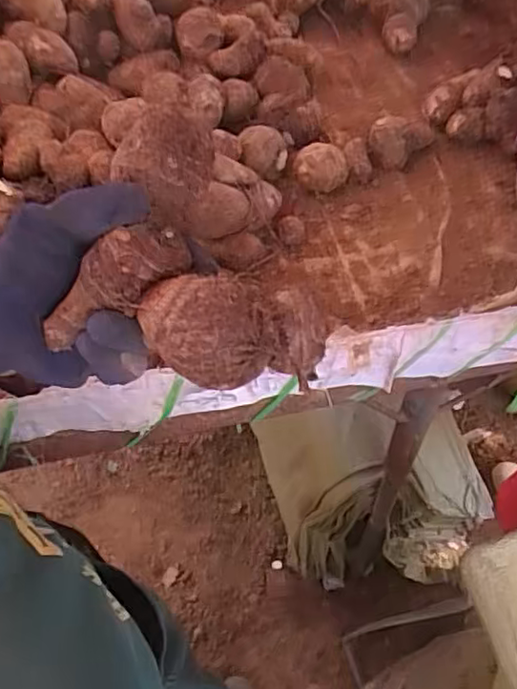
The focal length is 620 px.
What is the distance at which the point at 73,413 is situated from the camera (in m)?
0.401

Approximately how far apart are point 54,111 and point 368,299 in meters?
0.354

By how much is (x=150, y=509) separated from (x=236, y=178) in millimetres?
989

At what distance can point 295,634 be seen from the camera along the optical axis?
119.5cm

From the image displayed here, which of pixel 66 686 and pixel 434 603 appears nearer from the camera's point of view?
pixel 66 686

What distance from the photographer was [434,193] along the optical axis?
0.639 m

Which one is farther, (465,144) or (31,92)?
(465,144)

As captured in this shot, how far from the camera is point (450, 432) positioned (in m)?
1.313

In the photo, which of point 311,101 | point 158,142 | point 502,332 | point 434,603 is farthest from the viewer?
point 434,603

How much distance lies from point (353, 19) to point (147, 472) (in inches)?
38.51

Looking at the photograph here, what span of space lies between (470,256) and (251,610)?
912mm

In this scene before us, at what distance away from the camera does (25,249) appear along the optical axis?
0.307 meters

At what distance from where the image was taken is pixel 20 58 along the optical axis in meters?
0.596

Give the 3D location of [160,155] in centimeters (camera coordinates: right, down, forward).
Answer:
(-4.9, -9.4, 31.6)

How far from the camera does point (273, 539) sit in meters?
1.285

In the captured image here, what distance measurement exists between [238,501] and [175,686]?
95.9 cm

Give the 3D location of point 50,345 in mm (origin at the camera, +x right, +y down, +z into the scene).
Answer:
(-111, 2, 326)

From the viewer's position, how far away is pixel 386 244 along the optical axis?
596 millimetres

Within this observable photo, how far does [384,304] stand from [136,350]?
0.970ft

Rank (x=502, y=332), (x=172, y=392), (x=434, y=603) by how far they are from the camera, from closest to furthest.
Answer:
(x=172, y=392) → (x=502, y=332) → (x=434, y=603)

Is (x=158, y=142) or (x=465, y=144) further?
(x=465, y=144)

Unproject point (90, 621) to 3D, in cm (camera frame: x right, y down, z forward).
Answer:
(-8.2, 13.7, 29.1)

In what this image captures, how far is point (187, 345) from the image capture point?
27.1cm
